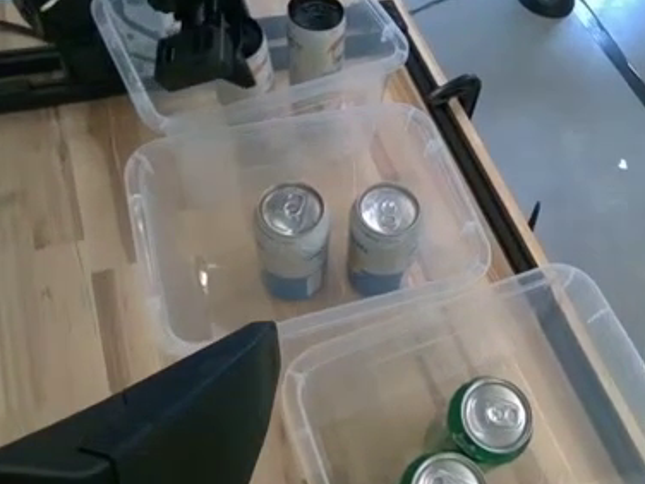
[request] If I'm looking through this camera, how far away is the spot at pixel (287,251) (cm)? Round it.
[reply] Looks like 47 centimeters.
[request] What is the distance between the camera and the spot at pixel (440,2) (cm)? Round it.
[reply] The camera is 211 centimeters from the spot at pixel (440,2).
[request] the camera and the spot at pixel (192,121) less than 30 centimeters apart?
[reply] no
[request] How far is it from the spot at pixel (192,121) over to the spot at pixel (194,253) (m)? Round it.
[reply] The distance is about 0.15 meters.
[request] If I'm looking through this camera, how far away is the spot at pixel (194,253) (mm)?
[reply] Approximately 590 millimeters.
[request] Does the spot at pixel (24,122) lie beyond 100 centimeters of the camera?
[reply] no
